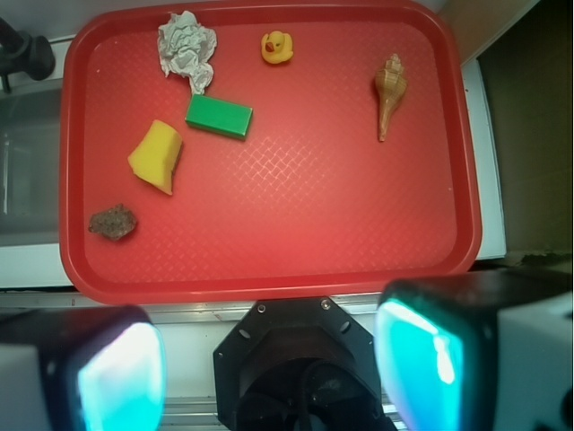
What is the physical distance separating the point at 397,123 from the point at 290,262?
0.600 ft

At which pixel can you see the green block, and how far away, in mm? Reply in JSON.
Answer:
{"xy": [220, 118], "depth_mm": 288}

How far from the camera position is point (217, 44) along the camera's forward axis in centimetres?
30.5

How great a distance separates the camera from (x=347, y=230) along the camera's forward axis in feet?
0.966

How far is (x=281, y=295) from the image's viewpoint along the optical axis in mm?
280

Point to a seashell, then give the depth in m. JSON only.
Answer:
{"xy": [390, 94], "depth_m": 0.289}

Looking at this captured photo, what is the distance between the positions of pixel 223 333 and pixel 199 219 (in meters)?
0.114

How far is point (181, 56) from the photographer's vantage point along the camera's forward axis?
28.6cm

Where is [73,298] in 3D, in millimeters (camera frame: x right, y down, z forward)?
(-203, 80, 290)

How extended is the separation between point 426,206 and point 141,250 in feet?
0.953

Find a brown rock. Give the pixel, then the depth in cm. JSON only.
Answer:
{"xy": [113, 222], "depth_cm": 27.7}

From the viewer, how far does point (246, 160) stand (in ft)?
0.974

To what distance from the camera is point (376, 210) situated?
0.974 feet

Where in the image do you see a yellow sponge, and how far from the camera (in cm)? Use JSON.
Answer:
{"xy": [157, 157], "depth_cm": 27.1}

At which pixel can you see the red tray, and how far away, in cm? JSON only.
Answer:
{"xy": [270, 270], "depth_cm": 29.0}

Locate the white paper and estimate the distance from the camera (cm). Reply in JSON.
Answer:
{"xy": [186, 47], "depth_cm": 28.8}

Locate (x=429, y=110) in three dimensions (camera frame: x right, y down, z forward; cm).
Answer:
(16.7, -11.6, 30.7)

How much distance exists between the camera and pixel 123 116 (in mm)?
298

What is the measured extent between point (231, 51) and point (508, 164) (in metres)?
0.316

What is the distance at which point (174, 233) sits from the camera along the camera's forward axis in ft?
0.951
